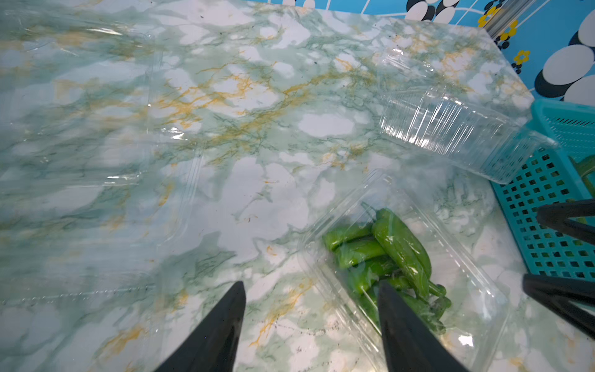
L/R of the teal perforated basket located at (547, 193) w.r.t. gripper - Right.
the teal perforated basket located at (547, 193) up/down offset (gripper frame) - Down by 5.2 cm.
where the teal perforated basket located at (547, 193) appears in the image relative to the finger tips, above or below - Above.
